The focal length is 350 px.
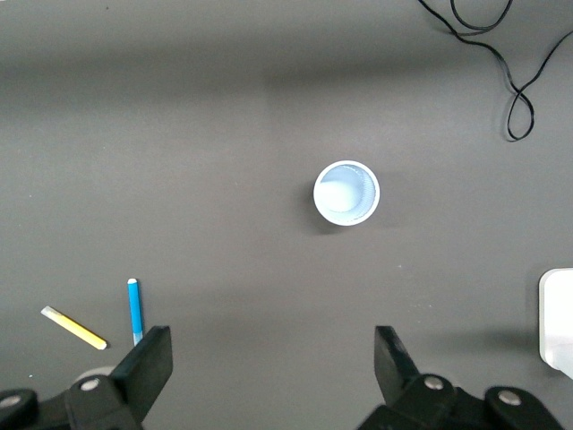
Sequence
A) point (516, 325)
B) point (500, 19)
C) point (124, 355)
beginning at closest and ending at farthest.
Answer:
point (500, 19)
point (516, 325)
point (124, 355)

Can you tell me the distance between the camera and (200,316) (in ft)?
2.02

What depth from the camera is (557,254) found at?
0.56 m

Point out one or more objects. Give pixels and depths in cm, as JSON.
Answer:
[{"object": "light blue cup", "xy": [346, 193], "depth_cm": 56.8}]

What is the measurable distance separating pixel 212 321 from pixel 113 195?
282 millimetres

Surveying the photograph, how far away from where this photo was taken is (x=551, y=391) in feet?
1.93

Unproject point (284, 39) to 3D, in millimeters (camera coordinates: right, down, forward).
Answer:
(-8, -287, 560)

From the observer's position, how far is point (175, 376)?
0.63m

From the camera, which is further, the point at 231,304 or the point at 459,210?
the point at 231,304

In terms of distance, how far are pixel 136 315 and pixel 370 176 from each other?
470mm

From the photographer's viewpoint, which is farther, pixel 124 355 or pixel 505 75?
pixel 124 355

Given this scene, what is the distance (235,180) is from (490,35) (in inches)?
18.27

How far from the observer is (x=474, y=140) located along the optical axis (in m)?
0.55

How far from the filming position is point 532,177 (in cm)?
55.3

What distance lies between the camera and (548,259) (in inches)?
22.25

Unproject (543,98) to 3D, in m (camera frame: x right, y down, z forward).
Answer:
(0.401, -0.185, 0.540)

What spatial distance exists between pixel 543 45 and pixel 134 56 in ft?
2.15

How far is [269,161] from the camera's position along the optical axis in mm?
580
